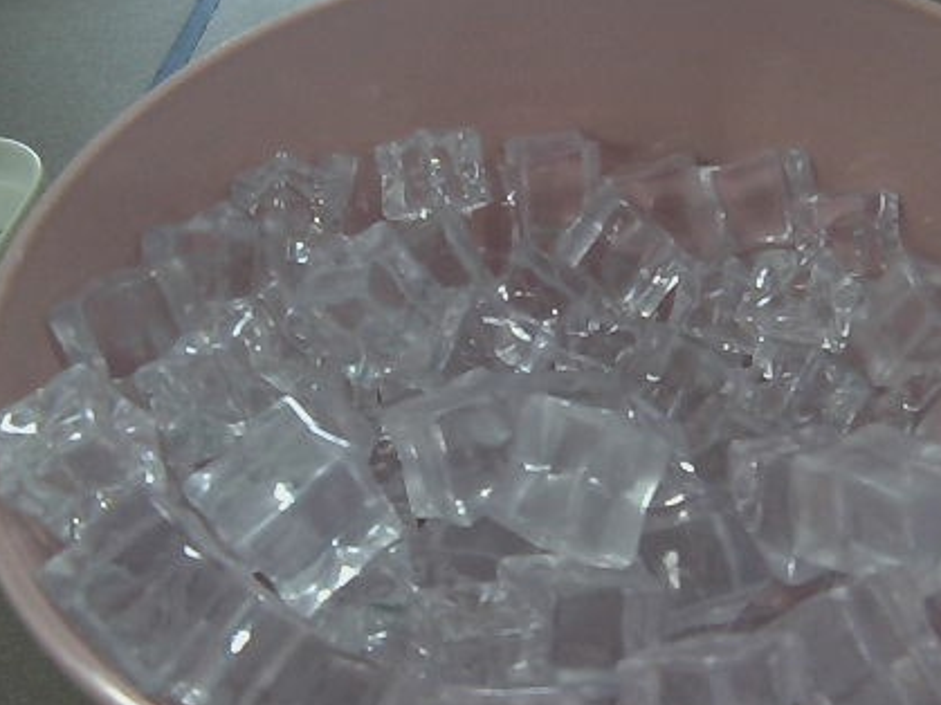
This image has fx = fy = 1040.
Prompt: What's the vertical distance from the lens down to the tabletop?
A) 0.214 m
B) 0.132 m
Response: A

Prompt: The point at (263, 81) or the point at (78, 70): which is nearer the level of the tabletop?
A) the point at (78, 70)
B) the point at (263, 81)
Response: A

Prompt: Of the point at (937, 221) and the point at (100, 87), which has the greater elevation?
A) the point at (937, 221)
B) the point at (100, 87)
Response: A

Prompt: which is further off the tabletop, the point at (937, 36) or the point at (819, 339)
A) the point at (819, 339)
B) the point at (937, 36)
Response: B

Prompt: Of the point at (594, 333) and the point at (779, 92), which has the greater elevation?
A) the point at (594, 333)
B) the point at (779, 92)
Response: B

